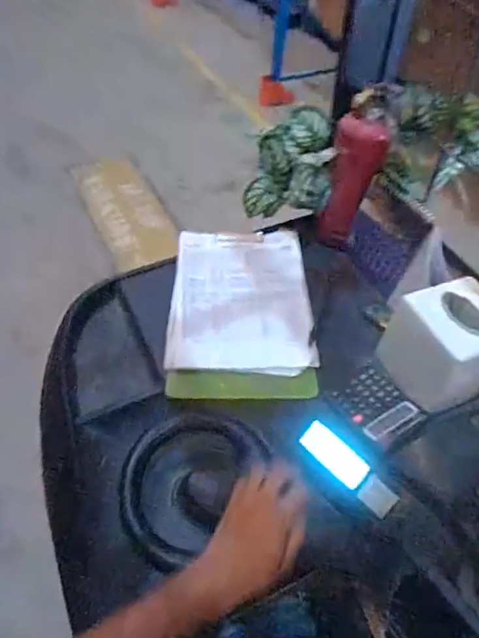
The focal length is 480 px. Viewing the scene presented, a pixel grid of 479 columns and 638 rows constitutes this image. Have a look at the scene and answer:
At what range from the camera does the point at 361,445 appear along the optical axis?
0.661 meters

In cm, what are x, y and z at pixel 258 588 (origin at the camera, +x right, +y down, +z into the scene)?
(2.1, 28.8, 51.0)

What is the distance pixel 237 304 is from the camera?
80.5cm

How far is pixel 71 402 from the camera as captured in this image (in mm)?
736

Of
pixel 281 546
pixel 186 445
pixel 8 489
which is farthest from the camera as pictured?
pixel 8 489

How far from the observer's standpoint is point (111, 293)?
85.5cm

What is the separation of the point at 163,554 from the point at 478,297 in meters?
0.545

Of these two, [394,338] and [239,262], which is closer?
[394,338]

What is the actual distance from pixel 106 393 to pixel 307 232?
0.472 m

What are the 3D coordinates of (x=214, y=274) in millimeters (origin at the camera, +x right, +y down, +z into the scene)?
(-44, -78, 833)

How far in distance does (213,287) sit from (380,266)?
0.296 meters

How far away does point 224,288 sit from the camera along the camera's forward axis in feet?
2.687

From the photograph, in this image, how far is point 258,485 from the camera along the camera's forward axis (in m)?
0.560

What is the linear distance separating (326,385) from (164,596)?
361mm

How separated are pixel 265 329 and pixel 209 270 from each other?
0.490 feet

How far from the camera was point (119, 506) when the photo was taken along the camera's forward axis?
0.607 metres

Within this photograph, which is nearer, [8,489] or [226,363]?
[226,363]

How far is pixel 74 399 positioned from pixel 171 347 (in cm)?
17.3

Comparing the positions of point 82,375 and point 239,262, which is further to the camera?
point 239,262

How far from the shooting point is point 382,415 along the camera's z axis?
678 mm

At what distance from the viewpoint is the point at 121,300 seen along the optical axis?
860 millimetres

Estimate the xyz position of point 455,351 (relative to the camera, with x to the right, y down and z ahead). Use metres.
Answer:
(0.275, 0.042, 0.609)

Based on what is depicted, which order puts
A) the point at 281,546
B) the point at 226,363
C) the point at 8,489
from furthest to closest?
the point at 8,489 → the point at 226,363 → the point at 281,546
